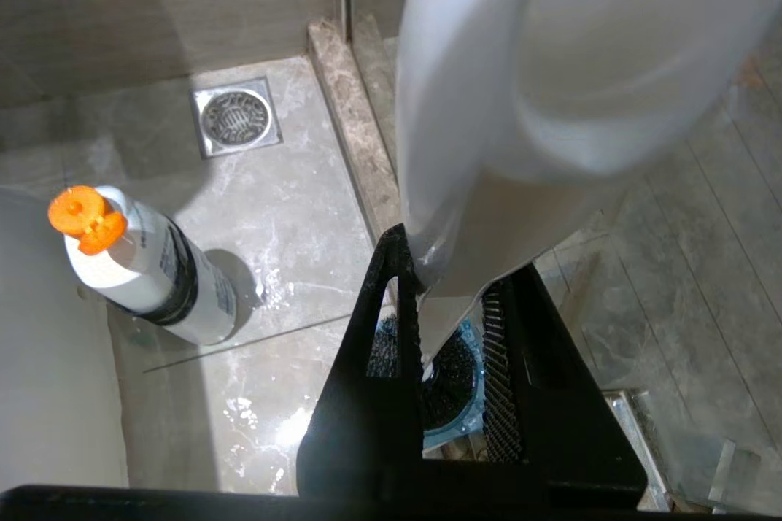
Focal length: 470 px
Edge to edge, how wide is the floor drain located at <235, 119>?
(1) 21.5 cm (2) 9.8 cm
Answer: 2
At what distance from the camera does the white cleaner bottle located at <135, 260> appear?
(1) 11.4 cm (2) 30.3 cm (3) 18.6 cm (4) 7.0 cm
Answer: 2
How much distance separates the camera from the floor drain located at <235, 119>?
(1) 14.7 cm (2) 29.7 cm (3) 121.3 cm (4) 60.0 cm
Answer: 4
